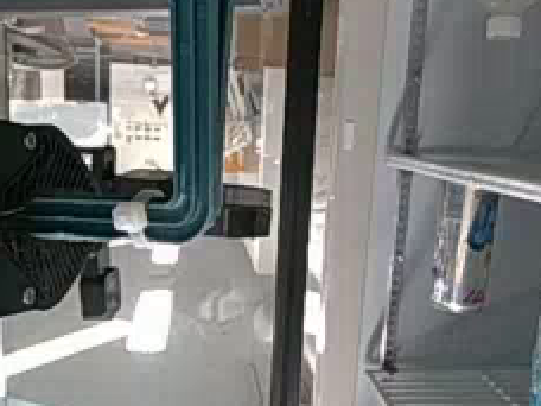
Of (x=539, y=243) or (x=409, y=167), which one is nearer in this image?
(x=409, y=167)

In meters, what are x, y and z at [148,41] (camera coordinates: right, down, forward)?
(-0.171, -0.225, 0.719)

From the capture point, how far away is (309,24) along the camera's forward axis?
0.604 meters

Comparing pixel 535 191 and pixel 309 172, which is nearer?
pixel 535 191

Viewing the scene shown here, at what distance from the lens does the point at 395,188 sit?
0.659 metres

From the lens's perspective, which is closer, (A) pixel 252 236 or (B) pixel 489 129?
(A) pixel 252 236

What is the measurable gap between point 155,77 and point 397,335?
49.0 centimetres

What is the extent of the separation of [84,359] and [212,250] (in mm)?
282

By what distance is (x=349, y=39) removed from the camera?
623mm

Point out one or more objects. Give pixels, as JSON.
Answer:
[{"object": "handle", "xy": [198, 112]}]

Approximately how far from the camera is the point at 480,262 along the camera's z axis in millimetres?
503

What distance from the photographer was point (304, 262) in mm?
656

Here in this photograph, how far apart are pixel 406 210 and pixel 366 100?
0.487ft

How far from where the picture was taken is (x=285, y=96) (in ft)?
2.056

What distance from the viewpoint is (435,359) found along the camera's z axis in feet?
2.325

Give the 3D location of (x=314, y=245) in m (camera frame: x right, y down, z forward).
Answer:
(0.058, 0.058, 0.692)

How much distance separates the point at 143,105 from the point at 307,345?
1.348 ft

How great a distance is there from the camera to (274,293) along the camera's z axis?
69.6 centimetres
